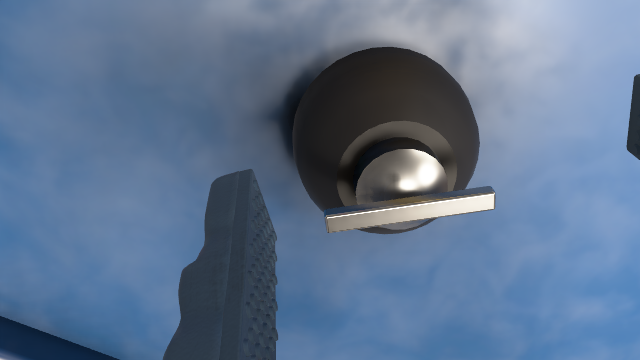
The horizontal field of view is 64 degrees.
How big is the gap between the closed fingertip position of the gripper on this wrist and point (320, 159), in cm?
5.5

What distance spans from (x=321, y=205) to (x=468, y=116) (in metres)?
0.066

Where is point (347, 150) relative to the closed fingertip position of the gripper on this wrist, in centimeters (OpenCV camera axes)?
(2.4, -1.6, 4.3)

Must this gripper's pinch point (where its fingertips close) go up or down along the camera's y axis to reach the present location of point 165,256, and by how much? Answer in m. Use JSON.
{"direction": "down", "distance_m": 0.031}

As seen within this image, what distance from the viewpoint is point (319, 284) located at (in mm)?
257

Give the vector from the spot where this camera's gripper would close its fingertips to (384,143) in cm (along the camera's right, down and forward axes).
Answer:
(3.6, -1.8, 4.0)

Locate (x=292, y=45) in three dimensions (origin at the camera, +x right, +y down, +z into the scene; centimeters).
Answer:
(-1.1, -5.3, 20.1)

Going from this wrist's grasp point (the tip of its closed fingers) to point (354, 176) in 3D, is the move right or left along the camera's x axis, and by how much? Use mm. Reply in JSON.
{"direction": "right", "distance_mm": 26}

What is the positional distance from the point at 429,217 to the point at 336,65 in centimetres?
7.3

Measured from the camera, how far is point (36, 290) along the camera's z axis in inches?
9.90

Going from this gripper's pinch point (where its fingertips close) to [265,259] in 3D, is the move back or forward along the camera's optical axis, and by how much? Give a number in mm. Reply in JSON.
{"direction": "back", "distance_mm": 18}

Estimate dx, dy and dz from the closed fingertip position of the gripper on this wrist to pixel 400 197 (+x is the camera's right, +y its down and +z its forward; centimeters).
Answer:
(4.1, 0.0, 3.4)

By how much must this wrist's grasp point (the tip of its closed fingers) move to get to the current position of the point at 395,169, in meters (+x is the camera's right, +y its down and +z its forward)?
(0.039, -0.009, 0.032)

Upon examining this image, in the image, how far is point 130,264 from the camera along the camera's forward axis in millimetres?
247

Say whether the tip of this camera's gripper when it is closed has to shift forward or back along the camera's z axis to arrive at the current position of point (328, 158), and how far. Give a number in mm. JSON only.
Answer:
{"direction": "forward", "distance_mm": 48}

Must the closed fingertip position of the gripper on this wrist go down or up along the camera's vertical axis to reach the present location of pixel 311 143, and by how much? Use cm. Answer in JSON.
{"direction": "up", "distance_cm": 1.9}

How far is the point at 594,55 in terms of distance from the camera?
20.8 centimetres

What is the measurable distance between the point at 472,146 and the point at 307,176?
0.208 ft

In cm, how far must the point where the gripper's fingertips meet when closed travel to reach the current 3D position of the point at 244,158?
9.0

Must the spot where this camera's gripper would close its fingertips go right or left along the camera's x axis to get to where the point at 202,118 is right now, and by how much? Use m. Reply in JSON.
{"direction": "left", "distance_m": 0.035}
